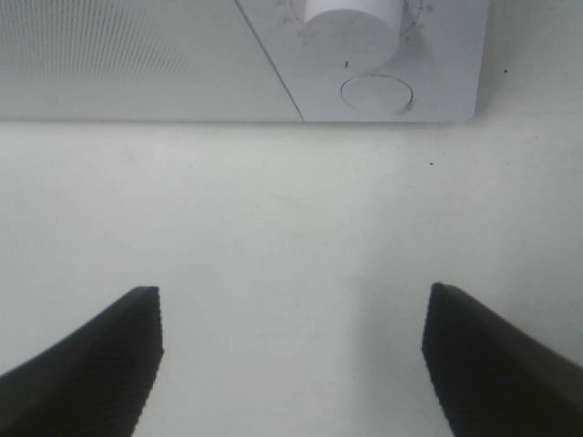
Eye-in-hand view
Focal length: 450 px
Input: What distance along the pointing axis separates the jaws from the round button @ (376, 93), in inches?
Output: roughly 5.2 inches
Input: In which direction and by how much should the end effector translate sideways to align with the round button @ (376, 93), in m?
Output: right 0.045 meters
